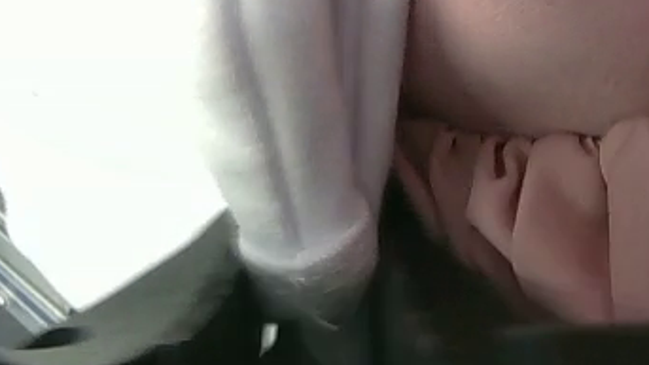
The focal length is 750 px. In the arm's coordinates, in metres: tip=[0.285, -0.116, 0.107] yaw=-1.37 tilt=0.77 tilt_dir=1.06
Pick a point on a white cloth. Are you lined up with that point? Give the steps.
White cloth: pixel (305, 19)
Where the gripper would land if lowered vertically: (512, 67)
Gap right in the picture ≈ 0.023 m (measured in the arm's xy plane; from this camera angle, the point appears left of the landing spot)
Gap up in the picture ≈ 0.049 m
Picture right, in the arm's axes = (cos(yaw), sin(yaw)) = (cos(-1.37), sin(-1.37)) = (0.199, -0.980)
Picture up, in the arm's axes = (-sin(yaw), cos(yaw)) = (0.980, 0.199)
Move = gap right × picture right + gap up × picture up = 0.023 × (0.199, -0.980) + 0.049 × (0.980, 0.199) = (0.053, -0.013) m
New position = tip + move = (0.285, -0.116) + (0.053, -0.013) = (0.338, -0.129) m
Length of the move = √(0.053² + (-0.013)²) = 0.055 m
Lined up (within 0.02 m)? 0.055 ≥ 0.02, so no
